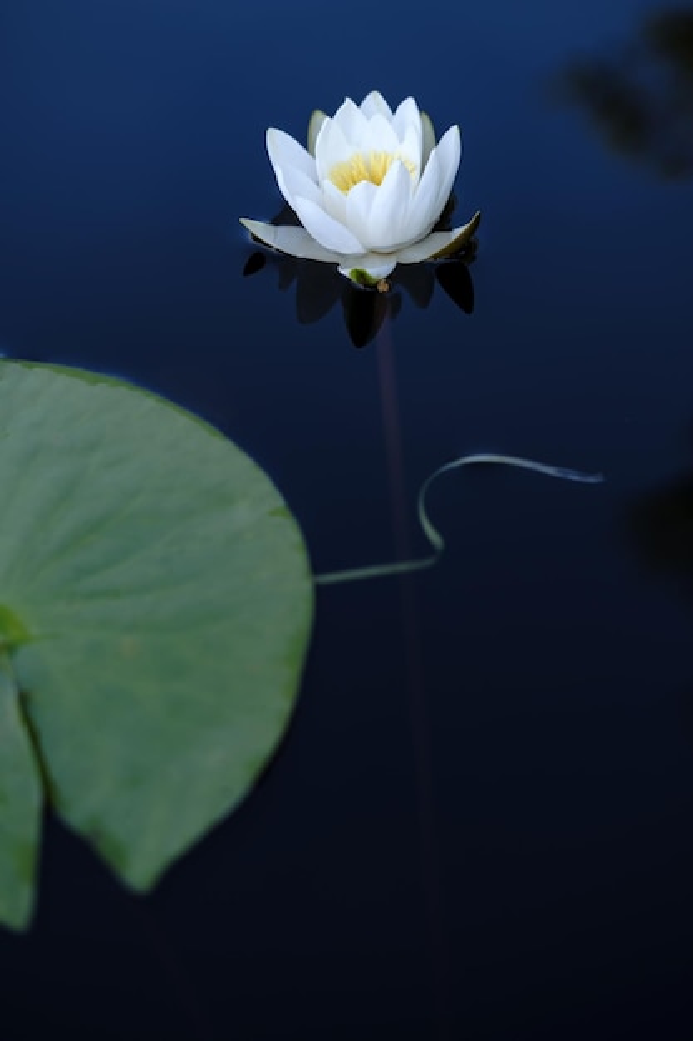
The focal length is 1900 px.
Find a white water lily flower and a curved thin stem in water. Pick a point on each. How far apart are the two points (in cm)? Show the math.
White water lily flower: pixel (366, 190), depth: about 84.3 cm
Curved thin stem in water: pixel (434, 529), depth: about 80.9 cm
Difference across the image: about 15.3 cm
Depth difference = 84.3 - 80.9 = 3.4 cm
Straight-line distance = sqrt(difference across the image^2 + depth difference^2) = sqrt(15.3^2 + 3.4^2) = 15.7 cm
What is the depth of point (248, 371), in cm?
87.8
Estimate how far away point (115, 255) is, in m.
0.936
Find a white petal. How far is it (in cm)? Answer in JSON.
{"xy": [436, 183], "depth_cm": 86.3}
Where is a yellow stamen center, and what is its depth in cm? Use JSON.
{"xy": [366, 168], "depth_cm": 88.5}
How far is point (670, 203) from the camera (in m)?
0.917
